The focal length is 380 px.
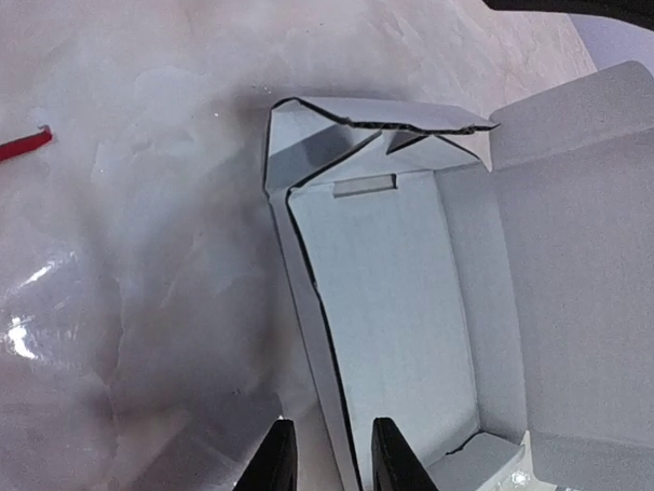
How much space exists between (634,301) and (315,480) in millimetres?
124

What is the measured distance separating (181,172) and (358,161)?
0.054 m

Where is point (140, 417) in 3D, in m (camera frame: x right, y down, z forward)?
(-0.053, 0.049, 0.092)

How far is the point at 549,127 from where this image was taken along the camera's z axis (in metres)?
0.110

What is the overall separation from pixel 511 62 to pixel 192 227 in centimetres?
22.3

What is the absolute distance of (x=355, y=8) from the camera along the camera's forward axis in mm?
147

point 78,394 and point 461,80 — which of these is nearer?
point 78,394

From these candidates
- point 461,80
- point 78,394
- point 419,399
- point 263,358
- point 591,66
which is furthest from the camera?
point 591,66

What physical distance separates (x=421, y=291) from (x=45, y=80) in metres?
0.151

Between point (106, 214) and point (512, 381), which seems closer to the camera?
point (106, 214)

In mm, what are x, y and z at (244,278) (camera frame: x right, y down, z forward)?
(-25, 10, 112)

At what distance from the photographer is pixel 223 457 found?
10.2 cm

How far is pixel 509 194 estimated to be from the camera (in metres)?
0.128

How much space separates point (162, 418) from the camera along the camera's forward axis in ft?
0.312

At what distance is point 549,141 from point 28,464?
0.192m

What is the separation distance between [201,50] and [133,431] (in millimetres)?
120

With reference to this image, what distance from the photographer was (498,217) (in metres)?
0.134

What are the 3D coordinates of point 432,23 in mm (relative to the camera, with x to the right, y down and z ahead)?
(56, -117, 173)

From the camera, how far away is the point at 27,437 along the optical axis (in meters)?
0.074

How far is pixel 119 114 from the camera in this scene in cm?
9.7

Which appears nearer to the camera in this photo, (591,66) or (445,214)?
(445,214)

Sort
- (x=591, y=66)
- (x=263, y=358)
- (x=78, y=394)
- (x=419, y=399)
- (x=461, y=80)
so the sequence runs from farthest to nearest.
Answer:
(x=591, y=66) → (x=461, y=80) → (x=419, y=399) → (x=263, y=358) → (x=78, y=394)

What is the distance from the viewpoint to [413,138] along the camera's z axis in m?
0.107
